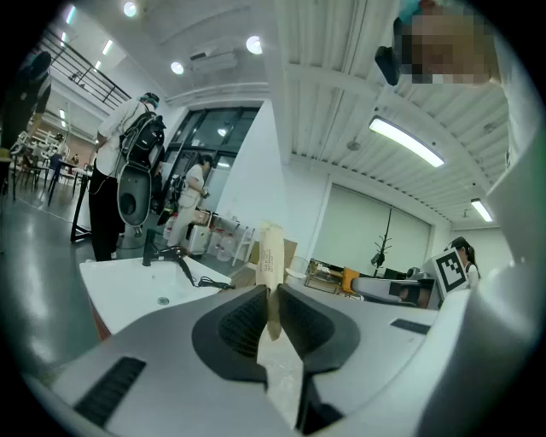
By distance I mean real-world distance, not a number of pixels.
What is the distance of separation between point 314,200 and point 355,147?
56.24 inches

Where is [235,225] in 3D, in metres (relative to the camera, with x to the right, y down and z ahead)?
(-0.767, 0.136, 2.593)

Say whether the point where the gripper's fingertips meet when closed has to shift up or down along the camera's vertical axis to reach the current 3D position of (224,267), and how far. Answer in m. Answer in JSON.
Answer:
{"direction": "down", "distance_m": 0.758}

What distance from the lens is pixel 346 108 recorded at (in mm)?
1279

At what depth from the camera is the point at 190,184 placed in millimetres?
1765

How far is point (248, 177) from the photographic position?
9.882 feet

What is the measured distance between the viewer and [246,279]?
2032mm

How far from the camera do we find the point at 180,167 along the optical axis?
377.7 cm

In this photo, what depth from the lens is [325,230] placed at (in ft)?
9.260

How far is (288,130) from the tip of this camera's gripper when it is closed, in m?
2.395

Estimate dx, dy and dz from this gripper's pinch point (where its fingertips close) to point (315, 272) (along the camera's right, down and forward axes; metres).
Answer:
(0.888, 1.070, 2.408)

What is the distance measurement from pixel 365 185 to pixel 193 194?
351.6cm

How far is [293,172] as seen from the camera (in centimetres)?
289.1

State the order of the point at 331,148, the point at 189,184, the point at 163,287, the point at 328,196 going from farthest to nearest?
the point at 328,196 → the point at 331,148 → the point at 189,184 → the point at 163,287

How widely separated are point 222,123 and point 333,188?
14.307 feet

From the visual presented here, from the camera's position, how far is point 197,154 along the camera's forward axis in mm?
3677

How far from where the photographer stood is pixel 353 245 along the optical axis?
270.8cm

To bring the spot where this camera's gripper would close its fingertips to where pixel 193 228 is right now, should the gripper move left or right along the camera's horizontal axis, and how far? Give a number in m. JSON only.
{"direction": "left", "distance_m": 1.148}

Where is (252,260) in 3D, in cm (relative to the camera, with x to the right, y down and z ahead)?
(-42.4, 91.0, 272.9)

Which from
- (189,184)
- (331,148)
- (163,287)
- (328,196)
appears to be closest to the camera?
(163,287)

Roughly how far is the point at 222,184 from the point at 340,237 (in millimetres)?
3406

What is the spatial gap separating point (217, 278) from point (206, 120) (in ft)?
19.152

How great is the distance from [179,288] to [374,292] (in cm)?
82.0

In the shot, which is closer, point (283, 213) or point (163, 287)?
point (163, 287)

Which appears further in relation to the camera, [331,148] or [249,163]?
[249,163]

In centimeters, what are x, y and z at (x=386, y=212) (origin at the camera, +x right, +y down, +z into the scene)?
(292.4, -18.0, 266.5)

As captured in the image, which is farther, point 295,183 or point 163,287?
point 295,183
